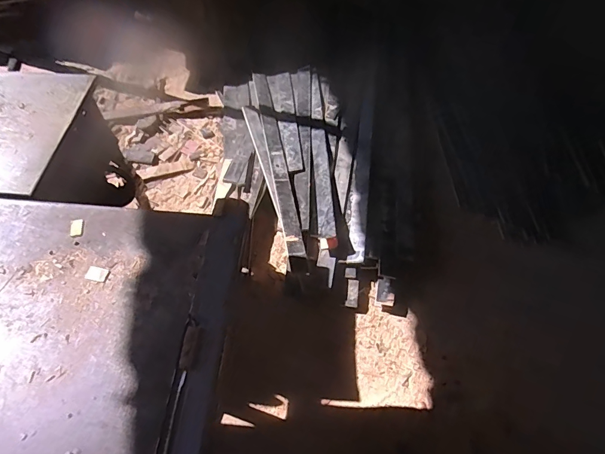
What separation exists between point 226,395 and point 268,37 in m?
2.077

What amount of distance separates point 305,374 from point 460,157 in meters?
1.246

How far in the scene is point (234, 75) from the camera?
7.821 feet

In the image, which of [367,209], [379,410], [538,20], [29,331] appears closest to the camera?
[29,331]

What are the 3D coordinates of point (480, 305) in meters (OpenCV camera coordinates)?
(0.745, 0.331, 1.645)

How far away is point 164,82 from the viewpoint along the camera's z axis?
223.7 centimetres

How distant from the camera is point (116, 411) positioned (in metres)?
0.584

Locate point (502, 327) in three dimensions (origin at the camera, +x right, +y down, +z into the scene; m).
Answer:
(0.822, 0.415, 1.618)

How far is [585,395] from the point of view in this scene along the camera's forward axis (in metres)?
1.496

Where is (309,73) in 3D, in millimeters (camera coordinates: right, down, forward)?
(34, -780, 2039)

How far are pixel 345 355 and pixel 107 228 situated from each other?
922 mm

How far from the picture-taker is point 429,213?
5.589 ft

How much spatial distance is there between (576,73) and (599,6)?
0.829 ft

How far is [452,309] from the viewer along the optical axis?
1634 millimetres

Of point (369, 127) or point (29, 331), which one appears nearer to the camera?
point (29, 331)

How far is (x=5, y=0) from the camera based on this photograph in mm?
2036

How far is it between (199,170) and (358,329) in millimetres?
1043

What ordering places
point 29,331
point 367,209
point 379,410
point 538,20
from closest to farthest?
point 29,331 → point 379,410 → point 367,209 → point 538,20

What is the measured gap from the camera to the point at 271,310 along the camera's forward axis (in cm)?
144.7

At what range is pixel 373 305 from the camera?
57.52 inches

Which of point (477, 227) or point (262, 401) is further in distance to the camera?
point (477, 227)

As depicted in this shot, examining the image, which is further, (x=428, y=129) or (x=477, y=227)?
(x=428, y=129)

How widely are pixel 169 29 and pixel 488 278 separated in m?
2.127
